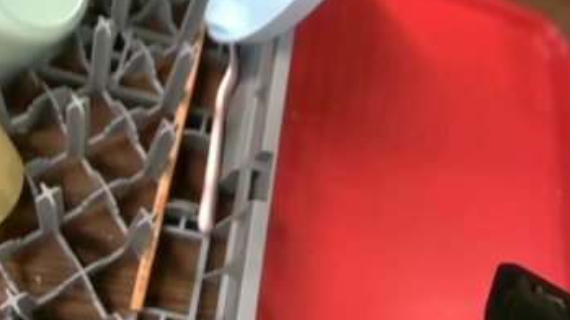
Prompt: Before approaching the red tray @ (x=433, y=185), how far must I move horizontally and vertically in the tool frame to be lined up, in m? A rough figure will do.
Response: Move 0.17m right and 0.18m down.

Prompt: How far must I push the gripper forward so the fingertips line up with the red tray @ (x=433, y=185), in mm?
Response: Looks like 289mm.

